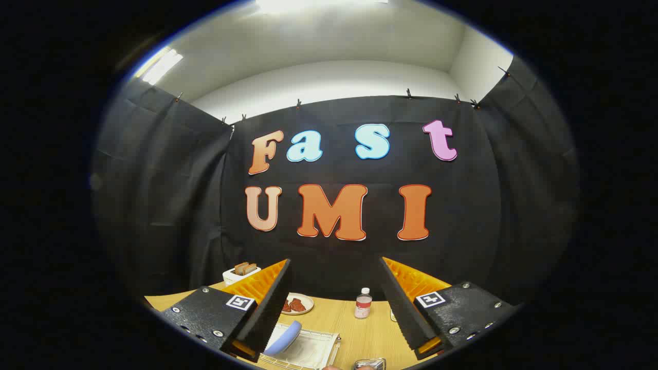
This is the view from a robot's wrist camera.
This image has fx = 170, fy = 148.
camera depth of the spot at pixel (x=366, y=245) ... 70.5 cm.
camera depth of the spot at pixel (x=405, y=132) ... 76.3 cm.
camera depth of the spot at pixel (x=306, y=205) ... 81.7 cm.
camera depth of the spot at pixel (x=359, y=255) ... 70.3 cm.
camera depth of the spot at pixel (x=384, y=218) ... 70.8 cm.
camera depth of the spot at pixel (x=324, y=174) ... 82.7 cm.
